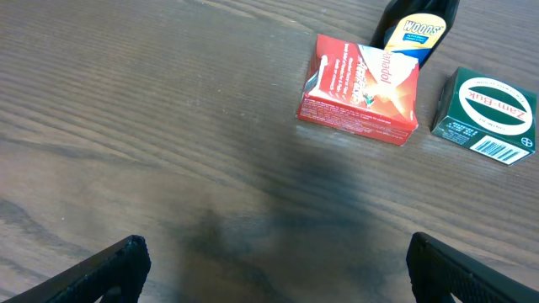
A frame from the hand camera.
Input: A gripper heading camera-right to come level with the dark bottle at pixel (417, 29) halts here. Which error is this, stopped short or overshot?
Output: Stopped short.
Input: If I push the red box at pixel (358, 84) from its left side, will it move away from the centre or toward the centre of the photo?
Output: Away from the centre.
